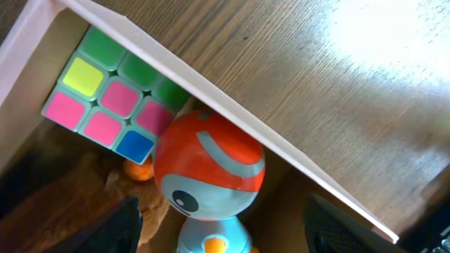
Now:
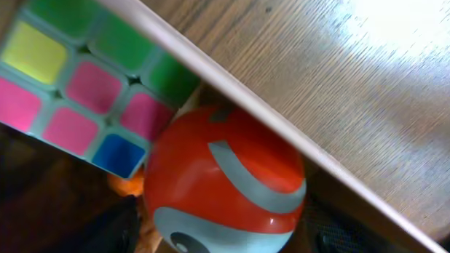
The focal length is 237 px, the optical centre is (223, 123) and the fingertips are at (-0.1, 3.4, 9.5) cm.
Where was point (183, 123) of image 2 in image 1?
[180, 121]
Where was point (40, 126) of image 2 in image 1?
[83, 125]
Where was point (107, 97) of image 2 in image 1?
[128, 105]
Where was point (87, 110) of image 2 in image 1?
[115, 114]
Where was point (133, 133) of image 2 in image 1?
[146, 130]
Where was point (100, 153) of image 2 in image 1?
[122, 144]
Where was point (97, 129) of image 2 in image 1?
[121, 127]
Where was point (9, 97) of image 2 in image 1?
[64, 106]
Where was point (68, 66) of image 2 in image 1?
[103, 84]
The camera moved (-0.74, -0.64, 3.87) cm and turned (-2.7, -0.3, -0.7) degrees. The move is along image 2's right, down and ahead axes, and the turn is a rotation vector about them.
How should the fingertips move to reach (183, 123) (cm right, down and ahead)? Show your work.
In image 1: (180, 121)
Lens distortion: small, but the shift is too small to rely on once the turn is undone
Depth by eye ≈ 8.1 cm
Right of the camera = (x − centre x) × depth ÷ focal length = (183 − 223) × 8.1 ÷ 237 = -1.4 cm
Down from the camera = (y − centre y) × depth ÷ focal length = (123 − 123) × 8.1 ÷ 237 = 0.0 cm
From the fingertips = (right, down, depth) − fingertips = (-1.4, 0.0, 8.1) − (-0.1, 3.4, 9.5) = (-1.3, -3.4, -1.4) cm
Between the fingers? no
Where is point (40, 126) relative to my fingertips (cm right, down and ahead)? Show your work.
In image 1: (83, 125)
Lens distortion: small
Without the rotation = (83, 125) rotated by (2.7, 0.3, 0.7) degrees = (85, 112)
Shift in x = 85 − 40 = 45 px
Pixels from centre = 85 − 223 = -138 px
Depth = (focal length × move right − pixels from centre × move ahead) ÷ shift = (237 × (-0.74) − (-138) × 3.87) ÷ 45 = (-175.38 − (-534.06)) ÷ 45 = 358.68 ÷ 45 = 8.0 cm
Right of the camera = (x − centre x) × depth ÷ focal length = (40 − 223) × 8.0 ÷ 237 = -6.2 cm
Down from the camera = (y − centre y) × depth ÷ focal length = (126 − 123) × 8.0 ÷ 237 = 0.1 cm
From the fingertips = (right, down, depth) − fingertips = (-6.2, 0.1, 8.0) − (-0.1, 3.4, 9.5) = (-6.1, -3.3, -1.5) cm
Between the fingers? no
